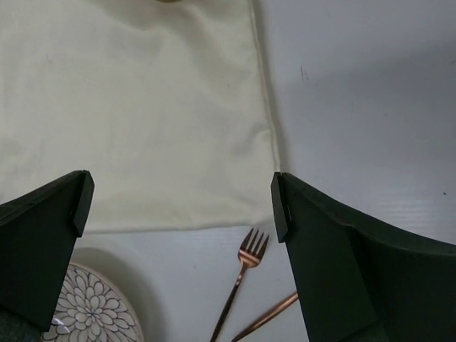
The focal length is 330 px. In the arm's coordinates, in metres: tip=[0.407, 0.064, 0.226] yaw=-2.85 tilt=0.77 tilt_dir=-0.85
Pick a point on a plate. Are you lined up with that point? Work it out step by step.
Plate: at (93, 312)
Where the gripper would land if lowered straight down: (262, 122)
Gap right in the image ≈ -0.232 m
Gap up in the image ≈ -0.292 m
Image right, in the arm's axes = (cos(yaw), sin(yaw)) = (cos(-2.85), sin(-2.85)) = (-0.958, -0.287)
Image up, in the arm's axes = (-sin(yaw), cos(yaw)) = (0.287, -0.958)
Move = gap right × image right + gap up × image up = -0.232 × (-0.958, -0.287) + (-0.292) × (0.287, -0.958) = (0.138, 0.346) m
Target = tip + move = (0.407, 0.064) + (0.138, 0.346) = (0.545, 0.410) m
Length of the move = √(0.138² + 0.346²) = 0.373 m
Lined up (within 0.02 m)? 0.373 ≥ 0.02, so no
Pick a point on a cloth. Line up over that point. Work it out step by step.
Cloth: at (66, 73)
Where the gripper would land if lowered straight down: (262, 122)
Gap right in the image ≈ -0.238 m
Gap up in the image ≈ 0.046 m
Image right, in the arm's axes = (cos(yaw), sin(yaw)) = (cos(-2.85), sin(-2.85)) = (-0.958, -0.287)
Image up, in the arm's axes = (-sin(yaw), cos(yaw)) = (0.287, -0.958)
Move = gap right × image right + gap up × image up = -0.238 × (-0.958, -0.287) + 0.046 × (0.287, -0.958) = (0.241, 0.024) m
Target = tip + move = (0.407, 0.064) + (0.241, 0.024) = (0.648, 0.088) m
Length of the move = √(0.241² + 0.024²) = 0.242 m
Already lined up (within 0.02 m)? 0.242 ≥ 0.02, so no
